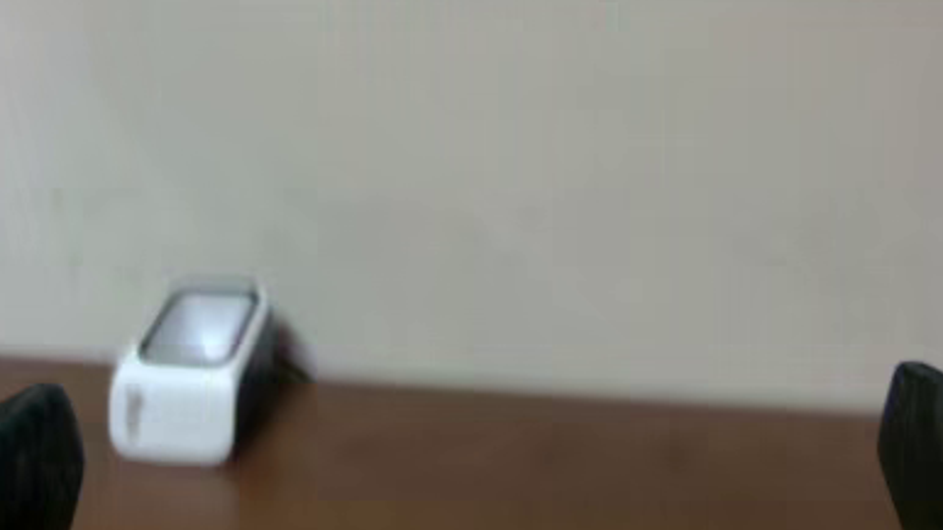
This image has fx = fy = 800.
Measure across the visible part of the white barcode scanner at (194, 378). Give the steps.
Real span ≈ 15.0 cm
Opposite edges: (138, 457), (260, 289)
Apparent span = √((260 − 138)² + (457 − 289)²) = 208 px
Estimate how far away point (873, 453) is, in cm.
59.7
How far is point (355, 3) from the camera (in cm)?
59.2
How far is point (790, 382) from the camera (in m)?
0.612
